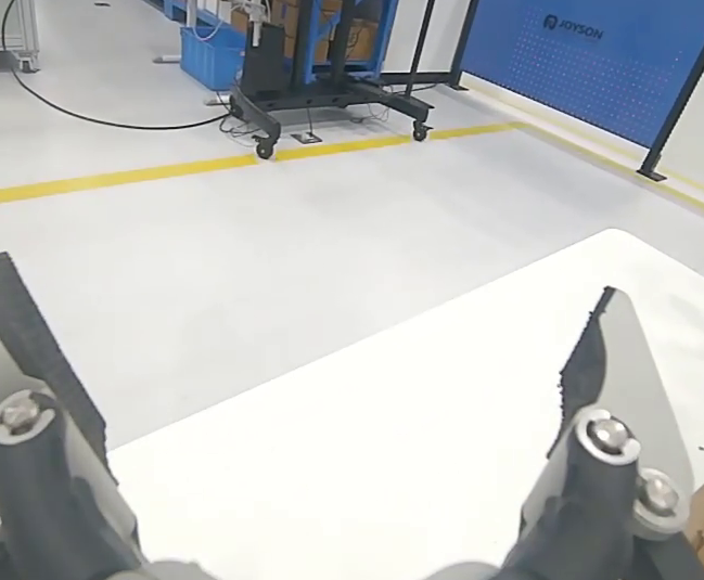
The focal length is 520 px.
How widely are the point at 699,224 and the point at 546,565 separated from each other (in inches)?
118.90

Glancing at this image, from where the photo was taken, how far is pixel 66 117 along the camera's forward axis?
2.158 meters

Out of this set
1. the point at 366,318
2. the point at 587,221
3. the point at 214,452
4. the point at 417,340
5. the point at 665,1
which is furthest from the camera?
the point at 665,1

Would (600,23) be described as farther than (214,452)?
Yes

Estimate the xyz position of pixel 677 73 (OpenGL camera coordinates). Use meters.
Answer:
(1.737, 1.154, -2.727)

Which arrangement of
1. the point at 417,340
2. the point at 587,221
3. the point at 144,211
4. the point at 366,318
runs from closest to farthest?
the point at 417,340, the point at 366,318, the point at 144,211, the point at 587,221

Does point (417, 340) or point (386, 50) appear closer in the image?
point (417, 340)

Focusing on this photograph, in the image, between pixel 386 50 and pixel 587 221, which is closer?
pixel 587 221

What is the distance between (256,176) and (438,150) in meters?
1.080

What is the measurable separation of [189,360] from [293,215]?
796 mm

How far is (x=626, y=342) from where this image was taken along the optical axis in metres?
0.105

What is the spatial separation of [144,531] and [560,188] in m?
2.650

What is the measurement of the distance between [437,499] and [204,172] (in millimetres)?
1840

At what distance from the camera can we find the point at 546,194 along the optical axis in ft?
8.180

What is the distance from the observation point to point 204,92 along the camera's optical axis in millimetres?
2734

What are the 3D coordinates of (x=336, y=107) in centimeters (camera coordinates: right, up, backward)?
(-8.6, 103.4, -290.5)

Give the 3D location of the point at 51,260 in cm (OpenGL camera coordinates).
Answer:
(-84.7, 8.1, -140.9)

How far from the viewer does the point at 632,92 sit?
2931mm

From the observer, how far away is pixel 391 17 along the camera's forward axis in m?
3.059

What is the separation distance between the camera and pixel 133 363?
1188 mm

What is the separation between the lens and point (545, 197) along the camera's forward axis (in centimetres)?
245.0

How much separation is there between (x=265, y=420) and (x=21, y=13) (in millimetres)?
2868

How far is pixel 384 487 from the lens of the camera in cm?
37.6
